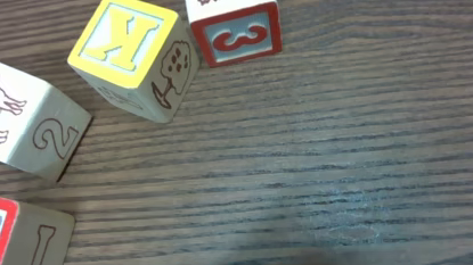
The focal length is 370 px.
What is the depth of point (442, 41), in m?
0.14
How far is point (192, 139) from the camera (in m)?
0.14
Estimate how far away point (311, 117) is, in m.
0.14
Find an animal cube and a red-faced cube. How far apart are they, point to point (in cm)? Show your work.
Animal cube: pixel (133, 56), depth ≈ 11.9 cm
Red-faced cube: pixel (231, 6), depth ≈ 12.0 cm
Difference in the image plane ≈ 3.6 cm
Depth difference = 12.0 - 11.9 = 0.1 cm
Straight-line distance = √(difference in the image plane² + depth difference²) = √(3.6² + 0.1²) = 3.6 cm
